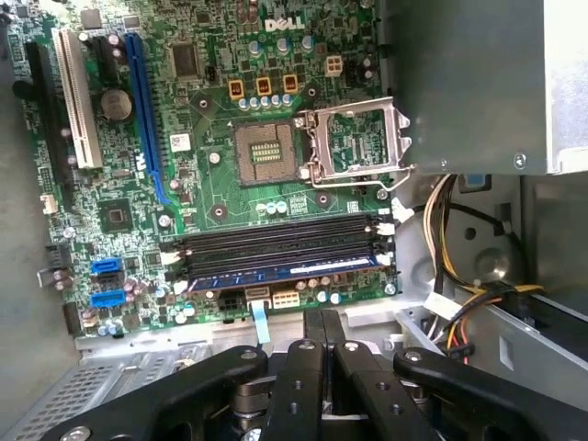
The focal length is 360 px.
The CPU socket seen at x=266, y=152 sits 253 mm from the camera.
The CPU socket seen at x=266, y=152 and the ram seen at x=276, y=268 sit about 82 mm from each other.
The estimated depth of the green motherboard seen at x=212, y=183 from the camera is 254 mm.
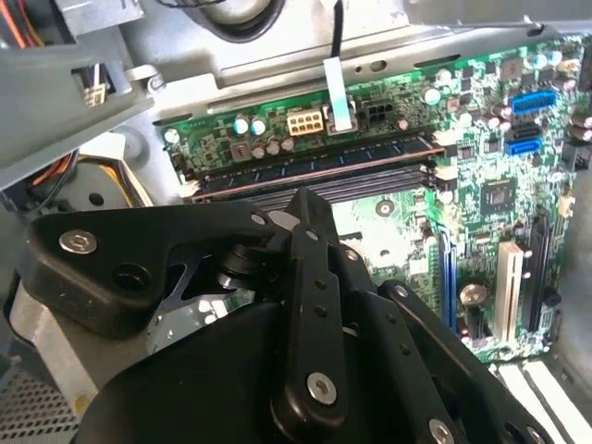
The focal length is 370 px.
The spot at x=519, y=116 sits 207 mm from the camera.
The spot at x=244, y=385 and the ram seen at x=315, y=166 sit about 144 mm from each other.
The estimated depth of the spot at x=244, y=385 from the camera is 65 mm.
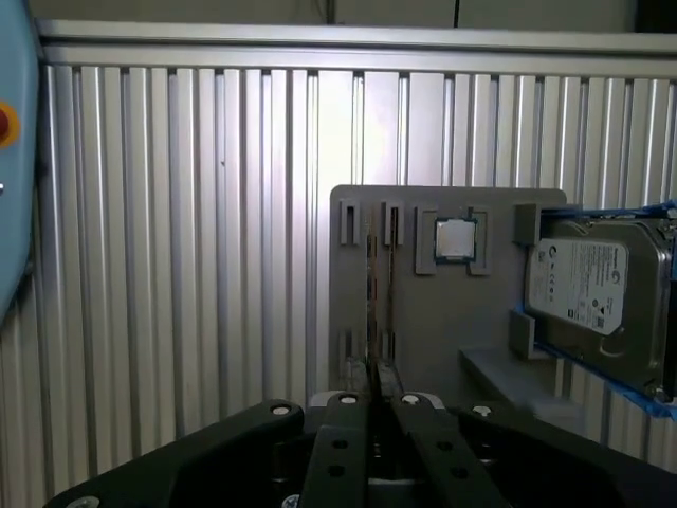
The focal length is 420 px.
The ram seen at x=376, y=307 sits 359 mm from the camera.
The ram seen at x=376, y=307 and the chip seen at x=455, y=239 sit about 88 mm from each other.
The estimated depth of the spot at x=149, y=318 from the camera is 367 mm.
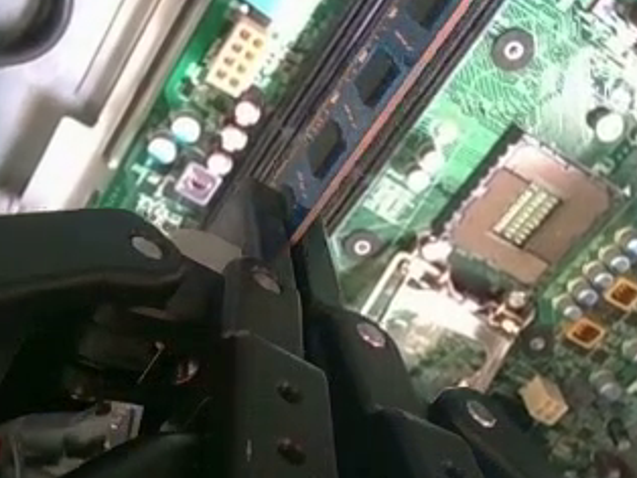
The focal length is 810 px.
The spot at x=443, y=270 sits 264 mm from the camera.
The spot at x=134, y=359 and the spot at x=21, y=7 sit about 159 mm from each other.
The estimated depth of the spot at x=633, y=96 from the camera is 243 mm.
